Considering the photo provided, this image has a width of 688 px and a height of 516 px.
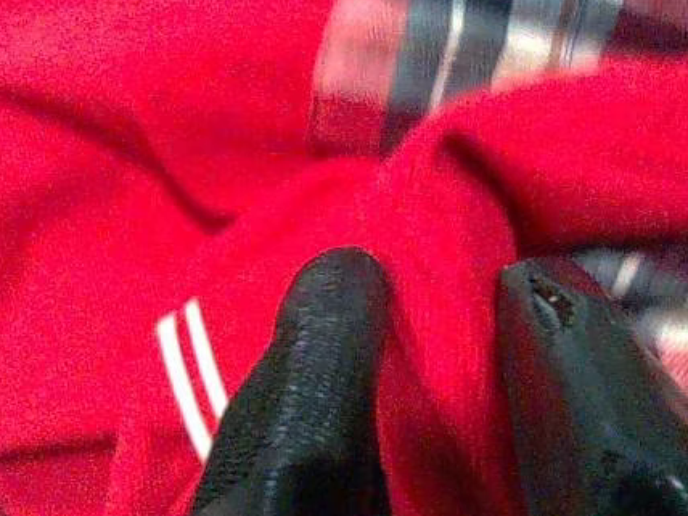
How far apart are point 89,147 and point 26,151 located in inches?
0.53

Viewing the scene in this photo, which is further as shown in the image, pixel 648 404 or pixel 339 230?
pixel 339 230

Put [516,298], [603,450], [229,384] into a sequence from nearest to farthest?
1. [603,450]
2. [516,298]
3. [229,384]

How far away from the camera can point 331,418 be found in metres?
0.062

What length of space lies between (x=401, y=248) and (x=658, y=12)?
0.060m

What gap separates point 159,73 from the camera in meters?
0.134

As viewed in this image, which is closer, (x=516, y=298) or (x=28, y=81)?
(x=516, y=298)

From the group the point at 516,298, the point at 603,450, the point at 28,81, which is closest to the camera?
the point at 603,450

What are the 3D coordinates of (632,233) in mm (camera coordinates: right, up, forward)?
(45, 4, 100)

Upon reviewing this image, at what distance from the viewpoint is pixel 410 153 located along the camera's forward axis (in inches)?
4.01

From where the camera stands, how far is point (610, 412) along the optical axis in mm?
61

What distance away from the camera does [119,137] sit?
0.470 ft

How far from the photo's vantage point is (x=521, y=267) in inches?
3.33

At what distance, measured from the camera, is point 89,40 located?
0.145m

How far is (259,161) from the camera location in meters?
0.141

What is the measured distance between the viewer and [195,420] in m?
0.108

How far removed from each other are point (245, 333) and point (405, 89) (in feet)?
0.174

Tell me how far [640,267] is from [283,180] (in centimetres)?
7.5

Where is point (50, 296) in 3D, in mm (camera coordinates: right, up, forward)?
(-64, -8, 146)

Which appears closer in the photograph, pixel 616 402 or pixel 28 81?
pixel 616 402

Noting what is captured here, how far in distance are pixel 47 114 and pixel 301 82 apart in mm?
59

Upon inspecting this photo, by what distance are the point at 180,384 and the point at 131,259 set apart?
0.048 m

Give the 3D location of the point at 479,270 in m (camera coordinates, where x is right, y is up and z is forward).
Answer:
(0.019, -0.002, 0.093)
